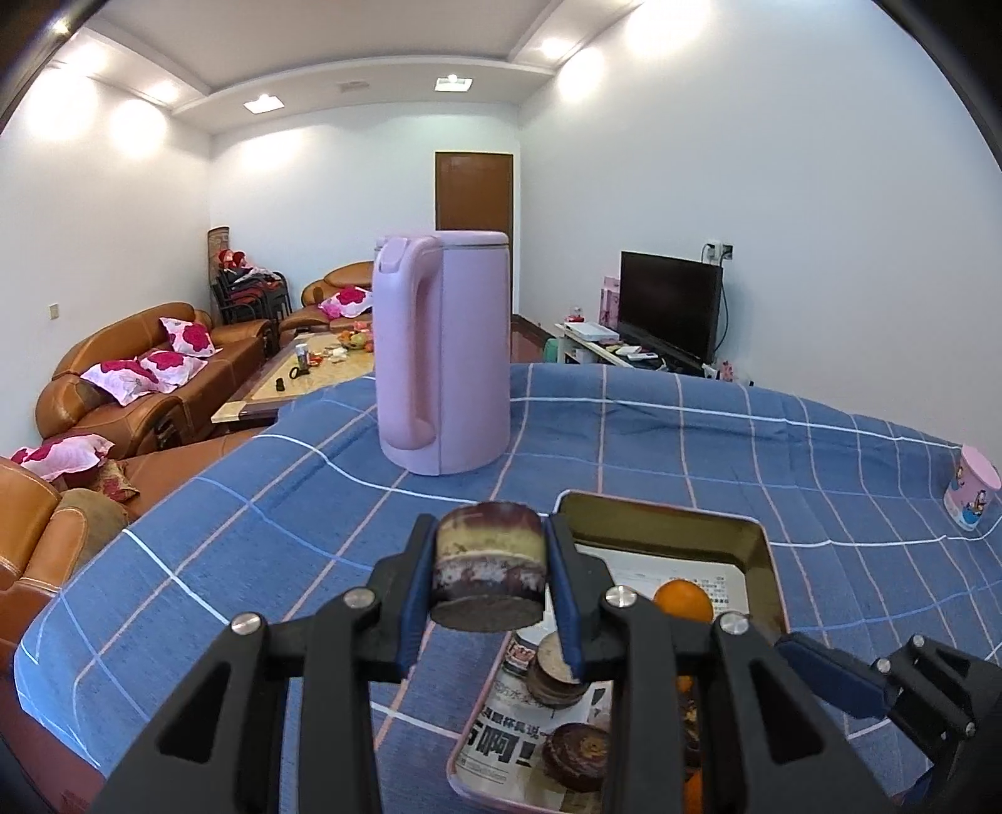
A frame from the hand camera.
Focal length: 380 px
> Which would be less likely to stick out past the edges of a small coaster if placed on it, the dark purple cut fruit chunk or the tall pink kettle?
the dark purple cut fruit chunk
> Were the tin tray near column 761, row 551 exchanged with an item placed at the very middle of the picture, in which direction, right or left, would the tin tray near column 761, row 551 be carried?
left
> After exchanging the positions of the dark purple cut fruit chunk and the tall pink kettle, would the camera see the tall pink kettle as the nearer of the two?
yes
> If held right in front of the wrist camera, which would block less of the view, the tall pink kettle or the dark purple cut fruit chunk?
the dark purple cut fruit chunk
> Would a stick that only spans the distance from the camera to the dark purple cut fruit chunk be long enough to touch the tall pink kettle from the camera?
no
